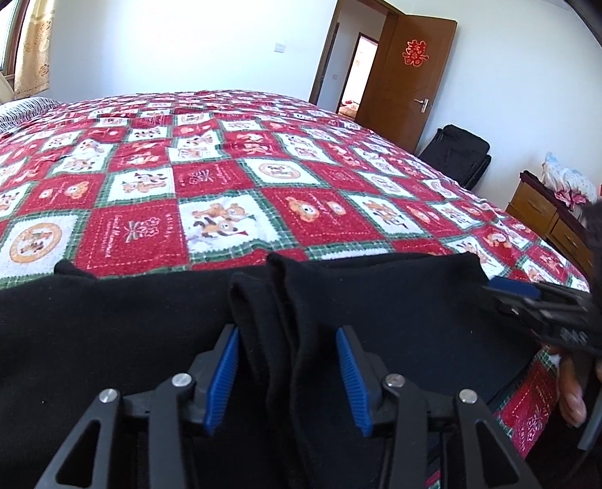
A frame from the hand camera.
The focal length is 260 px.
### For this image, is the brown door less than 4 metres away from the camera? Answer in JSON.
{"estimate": true}

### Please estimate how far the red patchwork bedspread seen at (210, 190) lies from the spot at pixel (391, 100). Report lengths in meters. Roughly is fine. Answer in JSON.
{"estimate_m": 2.8}

